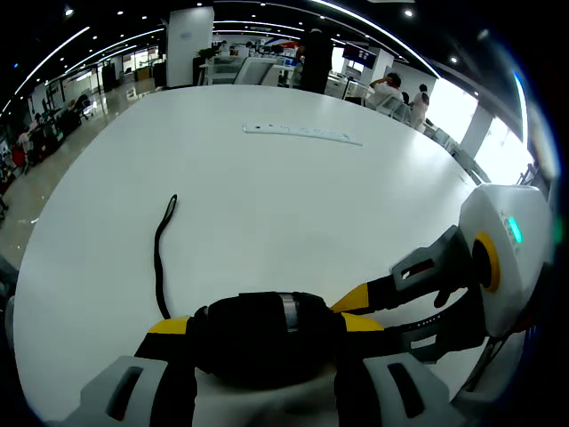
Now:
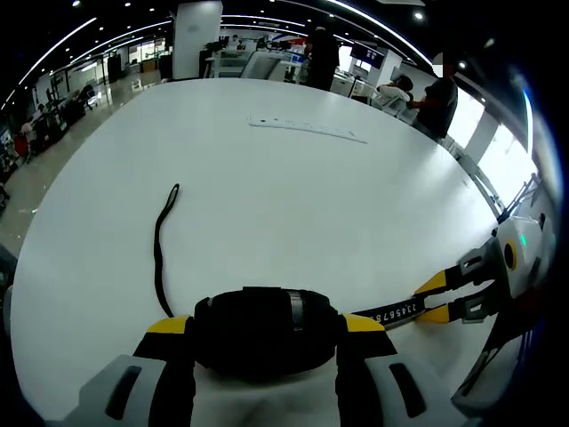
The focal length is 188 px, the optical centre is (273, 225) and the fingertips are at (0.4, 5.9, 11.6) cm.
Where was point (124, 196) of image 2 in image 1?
[121, 206]
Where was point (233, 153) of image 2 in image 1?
[229, 161]
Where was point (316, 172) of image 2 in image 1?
[314, 177]
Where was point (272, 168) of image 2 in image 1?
[270, 175]
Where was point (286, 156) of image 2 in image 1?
[283, 162]
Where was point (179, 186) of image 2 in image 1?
[176, 197]
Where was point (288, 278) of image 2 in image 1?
[286, 283]
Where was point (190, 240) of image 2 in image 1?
[190, 250]
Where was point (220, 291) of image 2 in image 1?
[217, 298]
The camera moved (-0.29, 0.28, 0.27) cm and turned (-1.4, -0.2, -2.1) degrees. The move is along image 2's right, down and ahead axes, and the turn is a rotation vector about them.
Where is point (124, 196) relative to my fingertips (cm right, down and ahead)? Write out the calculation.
Same point in image 1: (121, 206)
Lens distortion: too large to triangulate
Estimated depth ~ 20.2 cm
Right of the camera ~ -20.9 cm
Down from the camera ~ -4.2 cm
Offset = (right, down, depth) - fingertips = (-20.9, -4.2, 20.2) - (0.4, 5.9, 11.6) = (-21.3, -10.1, 8.6) cm
Between the fingers? no
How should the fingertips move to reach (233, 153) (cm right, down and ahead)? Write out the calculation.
Same point in image 1: (229, 161)
Lens distortion: small
Without the rotation = (229, 161) rotated by (1.4, 0.2, 2.1) degrees = (232, 154)
Shift in x = 232 - 233 = -1 px, too small to triangulate
Estimated depth ~ 28.4 cm
Right of the camera ~ -6.5 cm
Down from the camera ~ -11.7 cm
Offset = (right, down, depth) - fingertips = (-6.5, -11.7, 28.4) - (0.4, 5.9, 11.6) = (-6.9, -17.6, 16.8) cm
Between the fingers? no
